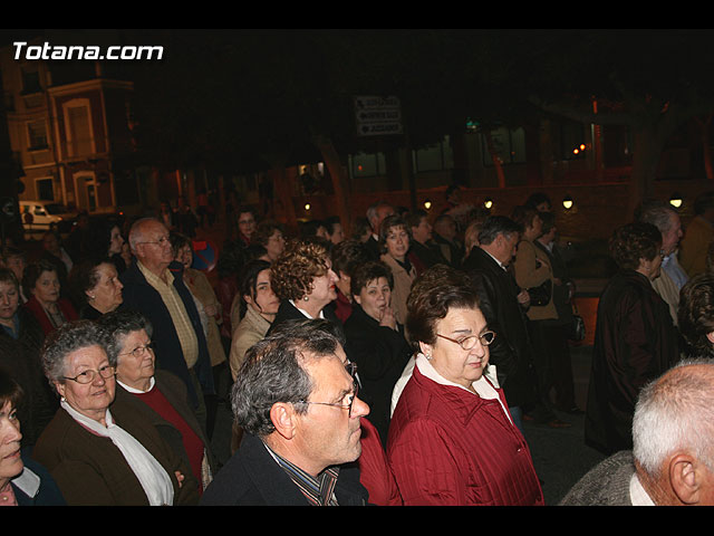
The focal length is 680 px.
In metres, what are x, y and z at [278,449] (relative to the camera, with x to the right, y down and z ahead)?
(-0.28, 0.63, 2.36)

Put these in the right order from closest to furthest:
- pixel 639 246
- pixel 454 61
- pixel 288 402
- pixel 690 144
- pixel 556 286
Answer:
1. pixel 288 402
2. pixel 639 246
3. pixel 556 286
4. pixel 454 61
5. pixel 690 144

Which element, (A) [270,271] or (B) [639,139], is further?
(B) [639,139]

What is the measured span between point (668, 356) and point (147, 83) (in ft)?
75.6

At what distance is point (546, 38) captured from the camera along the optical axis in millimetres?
12438

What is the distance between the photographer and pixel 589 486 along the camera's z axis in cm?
228

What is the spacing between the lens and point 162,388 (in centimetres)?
400

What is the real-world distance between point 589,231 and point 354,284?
18.4 m

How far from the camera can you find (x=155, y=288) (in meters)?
5.47

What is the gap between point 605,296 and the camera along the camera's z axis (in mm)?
4531

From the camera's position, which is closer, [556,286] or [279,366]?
[279,366]

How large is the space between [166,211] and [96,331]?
2203cm

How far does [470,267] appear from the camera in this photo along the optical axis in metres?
5.34

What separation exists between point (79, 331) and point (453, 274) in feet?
6.49

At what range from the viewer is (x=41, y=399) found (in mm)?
4656

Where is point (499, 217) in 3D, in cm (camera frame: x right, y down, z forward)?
(116, -41, 548)

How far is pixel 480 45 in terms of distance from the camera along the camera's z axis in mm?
12516

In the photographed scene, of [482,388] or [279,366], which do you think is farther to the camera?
[482,388]

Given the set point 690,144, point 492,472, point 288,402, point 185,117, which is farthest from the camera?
point 690,144

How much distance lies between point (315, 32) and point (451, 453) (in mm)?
16019

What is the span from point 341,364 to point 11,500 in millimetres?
1422

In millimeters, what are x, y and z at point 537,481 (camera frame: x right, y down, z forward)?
(824, 977, 3088)

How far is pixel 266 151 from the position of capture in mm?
22297
